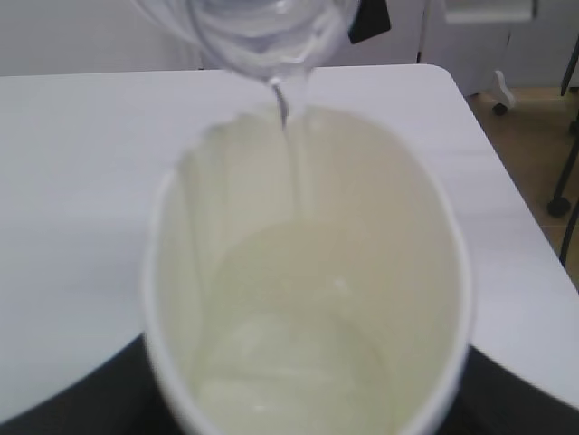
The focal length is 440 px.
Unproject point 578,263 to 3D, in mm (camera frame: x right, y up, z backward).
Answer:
(800, -167, -1243)

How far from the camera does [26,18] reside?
2.316 ft

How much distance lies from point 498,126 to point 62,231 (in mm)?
1812

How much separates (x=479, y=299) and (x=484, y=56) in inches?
69.45

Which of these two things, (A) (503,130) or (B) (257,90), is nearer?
(B) (257,90)

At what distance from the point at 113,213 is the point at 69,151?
0.380 ft

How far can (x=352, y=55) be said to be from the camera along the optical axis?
1684 mm

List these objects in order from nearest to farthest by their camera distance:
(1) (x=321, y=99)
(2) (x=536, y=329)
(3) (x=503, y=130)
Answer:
(2) (x=536, y=329) → (1) (x=321, y=99) → (3) (x=503, y=130)

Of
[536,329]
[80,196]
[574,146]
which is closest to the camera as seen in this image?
[536,329]

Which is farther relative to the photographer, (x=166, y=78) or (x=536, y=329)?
(x=166, y=78)

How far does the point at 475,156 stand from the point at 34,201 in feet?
1.23

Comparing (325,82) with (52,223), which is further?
(325,82)

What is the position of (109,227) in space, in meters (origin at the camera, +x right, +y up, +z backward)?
(-0.137, -0.019, -0.339)

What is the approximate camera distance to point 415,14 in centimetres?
161.9

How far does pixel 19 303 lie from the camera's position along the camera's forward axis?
287mm

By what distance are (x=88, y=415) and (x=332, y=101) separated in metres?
0.45

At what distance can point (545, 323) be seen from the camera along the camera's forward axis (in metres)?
0.26

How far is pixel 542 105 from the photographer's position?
1.92 meters

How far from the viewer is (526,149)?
1.68 meters

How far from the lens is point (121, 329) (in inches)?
10.57

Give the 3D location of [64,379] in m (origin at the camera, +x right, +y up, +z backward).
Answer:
(-0.123, -0.096, -0.245)

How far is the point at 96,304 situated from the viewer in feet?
0.93

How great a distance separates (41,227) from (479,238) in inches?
12.76
